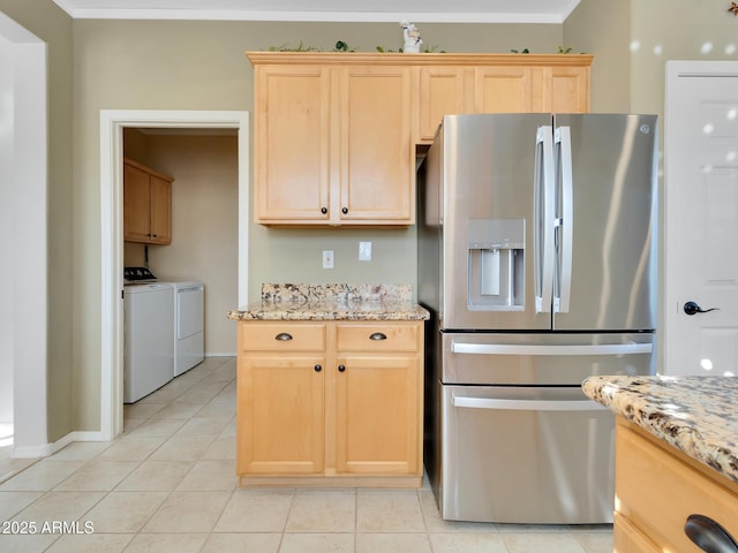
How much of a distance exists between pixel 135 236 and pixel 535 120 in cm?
391

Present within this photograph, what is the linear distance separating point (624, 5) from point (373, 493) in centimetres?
280

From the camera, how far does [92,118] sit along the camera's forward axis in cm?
262

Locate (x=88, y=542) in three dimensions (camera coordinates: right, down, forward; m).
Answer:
(-1.19, 1.12, 1.70)

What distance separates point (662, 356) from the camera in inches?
77.6

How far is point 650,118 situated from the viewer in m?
1.73

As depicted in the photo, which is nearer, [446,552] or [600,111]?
[446,552]

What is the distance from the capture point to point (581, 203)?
174cm

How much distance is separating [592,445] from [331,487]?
1.27m

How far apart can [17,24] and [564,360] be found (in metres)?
3.31

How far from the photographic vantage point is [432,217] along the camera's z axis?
2039 mm

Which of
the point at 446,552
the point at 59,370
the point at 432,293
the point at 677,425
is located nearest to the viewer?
the point at 677,425

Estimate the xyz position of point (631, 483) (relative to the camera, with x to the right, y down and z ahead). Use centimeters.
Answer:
(44, 35, 68)

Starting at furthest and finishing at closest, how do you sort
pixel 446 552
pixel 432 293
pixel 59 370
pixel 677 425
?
1. pixel 59 370
2. pixel 432 293
3. pixel 446 552
4. pixel 677 425

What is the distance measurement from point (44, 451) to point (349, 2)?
3.31 meters

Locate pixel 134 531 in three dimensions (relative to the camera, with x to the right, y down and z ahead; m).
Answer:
(-1.03, 1.12, 1.77)

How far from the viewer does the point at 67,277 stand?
8.45 feet

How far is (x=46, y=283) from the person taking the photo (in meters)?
2.40

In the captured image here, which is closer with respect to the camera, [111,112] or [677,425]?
[677,425]

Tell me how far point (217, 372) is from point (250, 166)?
2.63 meters

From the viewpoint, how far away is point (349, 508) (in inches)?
75.9

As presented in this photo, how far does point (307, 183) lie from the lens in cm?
225

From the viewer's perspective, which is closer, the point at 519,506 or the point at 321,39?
the point at 519,506
